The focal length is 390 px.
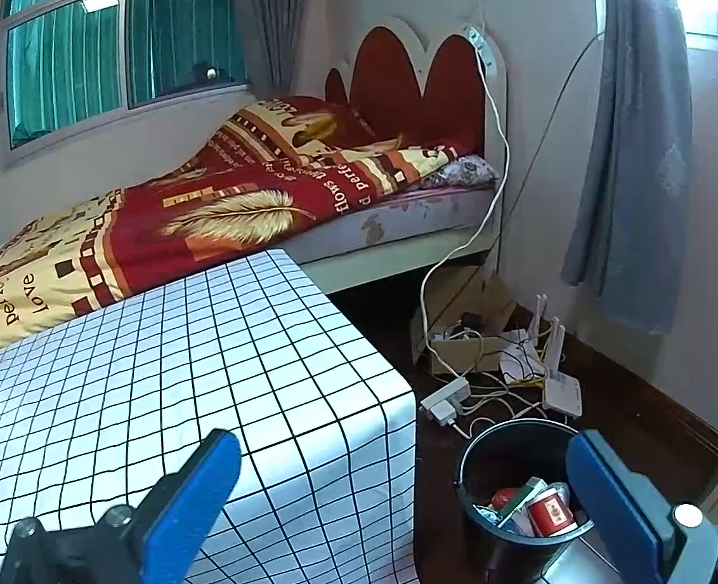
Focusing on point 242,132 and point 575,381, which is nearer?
point 575,381

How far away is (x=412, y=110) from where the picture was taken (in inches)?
53.90

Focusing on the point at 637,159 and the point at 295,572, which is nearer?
the point at 295,572

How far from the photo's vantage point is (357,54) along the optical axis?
1.649 m

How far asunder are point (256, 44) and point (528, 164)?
1.674m

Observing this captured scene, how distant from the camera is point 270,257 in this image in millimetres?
777

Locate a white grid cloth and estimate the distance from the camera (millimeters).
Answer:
(114, 390), 436 millimeters

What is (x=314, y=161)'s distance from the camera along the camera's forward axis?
1269 mm

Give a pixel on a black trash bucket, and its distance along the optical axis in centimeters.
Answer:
(479, 460), 57.3 centimeters

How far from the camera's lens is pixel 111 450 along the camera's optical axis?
0.340 meters

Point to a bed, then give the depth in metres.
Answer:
(209, 212), 0.827 metres

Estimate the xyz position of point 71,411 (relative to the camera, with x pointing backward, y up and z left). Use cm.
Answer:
(-40.0, -14.8, 39.3)

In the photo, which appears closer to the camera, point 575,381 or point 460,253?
point 575,381

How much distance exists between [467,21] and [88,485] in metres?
1.465

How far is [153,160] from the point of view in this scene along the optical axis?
188.4 cm

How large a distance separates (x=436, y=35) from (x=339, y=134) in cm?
59.4

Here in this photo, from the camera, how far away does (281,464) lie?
0.330 m

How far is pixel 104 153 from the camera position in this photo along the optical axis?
1734 mm

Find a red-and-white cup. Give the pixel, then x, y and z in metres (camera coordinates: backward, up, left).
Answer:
(550, 514), at (-0.433, -0.313, -0.265)

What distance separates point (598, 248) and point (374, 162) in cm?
59.4

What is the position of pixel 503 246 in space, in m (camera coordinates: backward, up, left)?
(-1.216, 0.156, -0.475)
